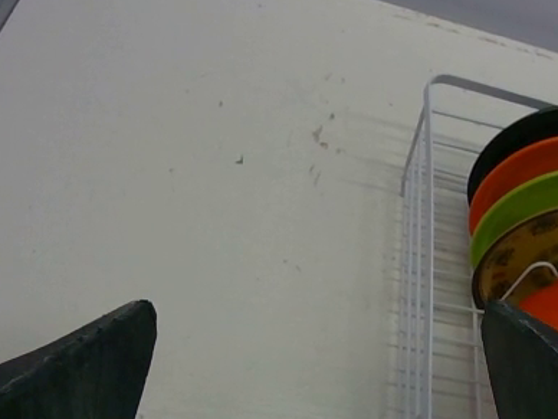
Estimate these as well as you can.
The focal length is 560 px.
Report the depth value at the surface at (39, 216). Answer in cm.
Looks like 44.8cm.

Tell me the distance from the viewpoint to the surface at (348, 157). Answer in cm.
I'd say 53.2cm.

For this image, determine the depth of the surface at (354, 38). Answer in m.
The surface at (354, 38) sits about 0.622m away.

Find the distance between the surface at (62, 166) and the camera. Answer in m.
About 0.476m.

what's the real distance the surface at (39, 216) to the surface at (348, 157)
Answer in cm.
Close to 26.7cm.

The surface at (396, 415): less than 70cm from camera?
yes

